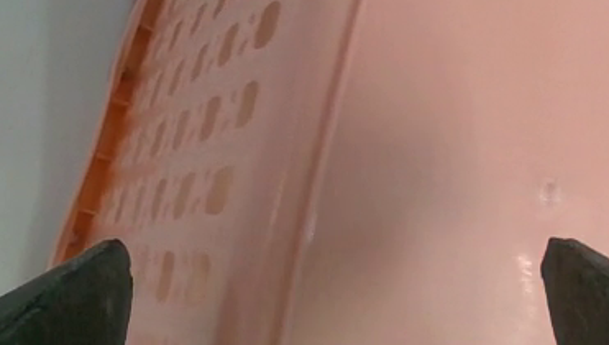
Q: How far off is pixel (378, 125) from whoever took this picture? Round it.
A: Depth: 16 centimetres.
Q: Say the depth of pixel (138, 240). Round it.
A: 22 centimetres, roughly.
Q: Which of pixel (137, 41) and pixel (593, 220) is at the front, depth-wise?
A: Pixel (593, 220) is nearer.
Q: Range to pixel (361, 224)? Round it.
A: 16 centimetres.
